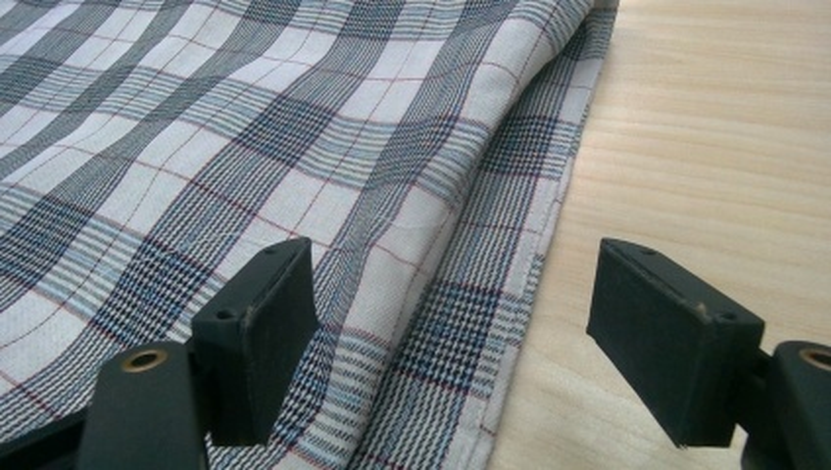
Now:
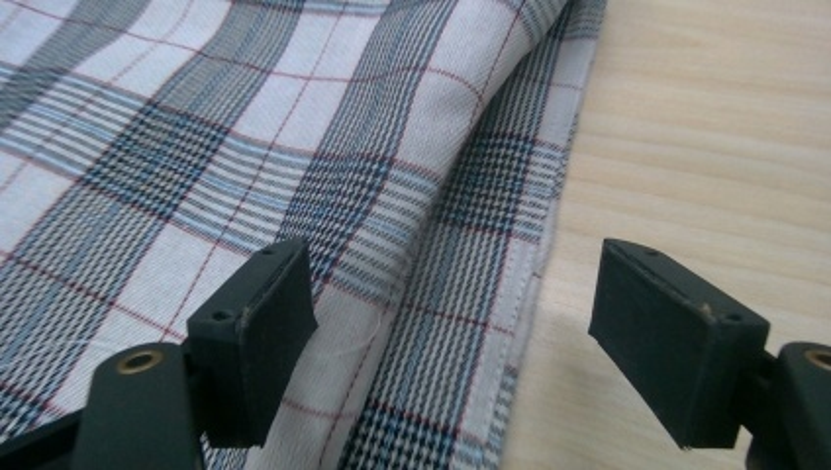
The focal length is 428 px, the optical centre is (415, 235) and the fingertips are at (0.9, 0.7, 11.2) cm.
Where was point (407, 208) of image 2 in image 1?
[467, 145]
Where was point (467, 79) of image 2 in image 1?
[508, 68]
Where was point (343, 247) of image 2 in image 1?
[424, 166]
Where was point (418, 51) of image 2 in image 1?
[475, 53]
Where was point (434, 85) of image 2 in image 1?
[486, 71]
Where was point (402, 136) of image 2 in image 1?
[464, 102]
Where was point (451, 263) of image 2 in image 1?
[495, 195]
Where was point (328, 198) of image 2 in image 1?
[411, 145]
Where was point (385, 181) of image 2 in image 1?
[452, 129]
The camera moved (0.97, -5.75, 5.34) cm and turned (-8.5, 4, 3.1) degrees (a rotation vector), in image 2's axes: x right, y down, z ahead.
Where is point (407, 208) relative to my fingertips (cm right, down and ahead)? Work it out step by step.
In image 1: (467, 145)
Lens distortion: small
With the camera's turn undone = (467, 145) rotated by (8.5, -4, -3.1) degrees = (432, 75)
Parallax in y = 75 - 208 = -133 px
Pixels from centre = 75 - 235 = -160 px
Depth = (focal length * move down - pixels from centre * move ahead) / parallax = (428 * (-5.75) - (-160) * 5.34) / (-133) = (-2461 - (-854.4)) / (-133) = -1606.6 / (-133) = 12.1 cm
Right of the camera = (x - centre x) * depth / focal length = (407 - 415) * 12.1 / 428 = -0.2 cm
Down from the camera = (y - centre y) * depth / focal length = (208 - 235) * 12.1 / 428 = -0.8 cm
From the fingertips = (right, down, depth) - fingertips = (-0.2, -0.8, 12.1) - (0.9, 0.7, 11.2) = (-1.1, -1.5, 0.9) cm
Between the fingers? maybe
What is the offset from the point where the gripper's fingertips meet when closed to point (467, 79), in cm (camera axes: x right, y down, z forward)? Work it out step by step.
In image 1: (508, 68)
Lens distortion: small
With the camera's turn undone = (508, 68) rotated by (8.5, -4, -3.1) degrees = (471, -12)
Parallax in y = -12 - 79 = -91 px
Pixels from centre = -12 - 235 = -247 px
Depth = (focal length * move down - pixels from centre * move ahead) / parallax = (428 * (-5.75) - (-247) * 5.34) / (-91) = (-2461 - (-1318.98)) / (-91) = -1142.02 / (-91) = 12.5 cm
Right of the camera = (x - centre x) * depth / focal length = (467 - 415) * 12.5 / 428 = 1.5 cm
Down from the camera = (y - centre y) * depth / focal length = (79 - 235) * 12.5 / 428 = -4.6 cm
From the fingertips = (right, down, depth) - fingertips = (1.5, -4.6, 12.5) - (0.9, 0.7, 11.2) = (0.6, -5.3, 1.3) cm
Between the fingers? no
